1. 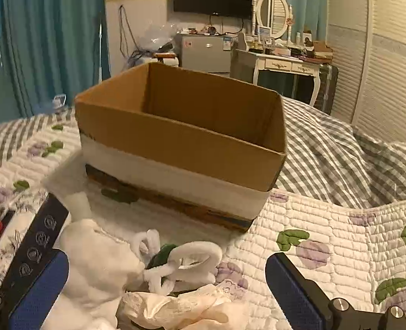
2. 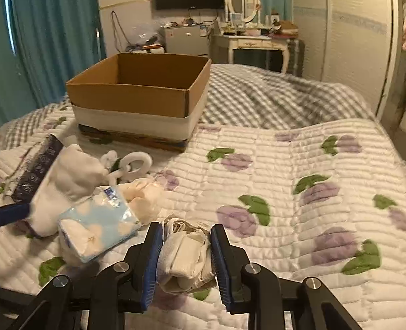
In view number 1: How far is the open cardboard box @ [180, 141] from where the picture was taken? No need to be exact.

Roughly 21 centimetres.

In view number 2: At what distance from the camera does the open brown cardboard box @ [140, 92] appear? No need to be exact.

Roughly 27 centimetres.

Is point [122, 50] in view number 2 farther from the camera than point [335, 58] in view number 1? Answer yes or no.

No.

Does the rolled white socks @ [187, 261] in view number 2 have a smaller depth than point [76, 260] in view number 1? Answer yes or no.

Yes.

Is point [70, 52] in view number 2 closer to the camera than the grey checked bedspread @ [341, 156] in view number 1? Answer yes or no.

No.

